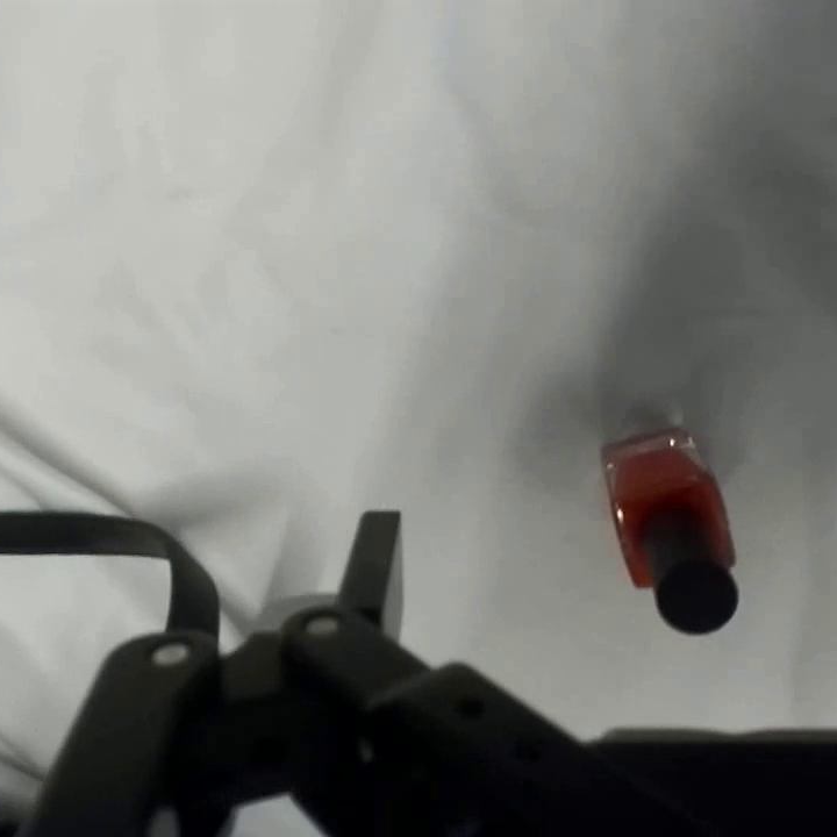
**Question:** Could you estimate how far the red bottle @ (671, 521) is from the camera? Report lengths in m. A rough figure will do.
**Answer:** 0.21 m

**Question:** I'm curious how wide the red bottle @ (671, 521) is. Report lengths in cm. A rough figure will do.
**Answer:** 3 cm

